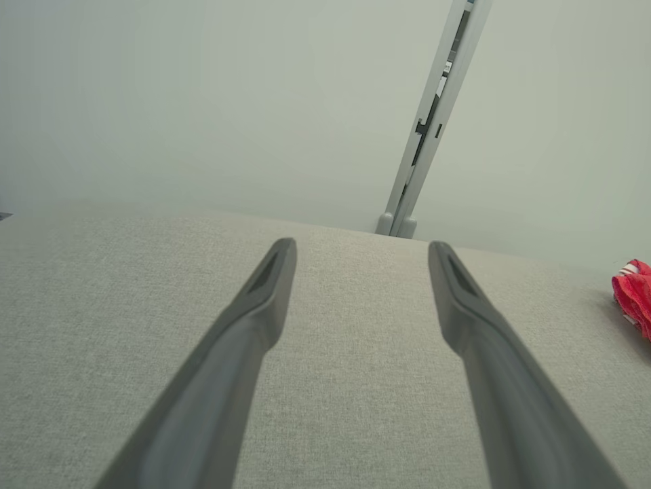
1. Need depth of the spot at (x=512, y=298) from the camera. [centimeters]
44 cm.
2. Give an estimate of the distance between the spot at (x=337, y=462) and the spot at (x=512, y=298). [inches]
13 in.
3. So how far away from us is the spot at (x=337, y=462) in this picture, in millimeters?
238 mm.
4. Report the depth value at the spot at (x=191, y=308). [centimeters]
32 cm.
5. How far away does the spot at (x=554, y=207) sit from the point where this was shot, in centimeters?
90 cm.
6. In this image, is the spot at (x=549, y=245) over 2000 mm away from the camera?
No.
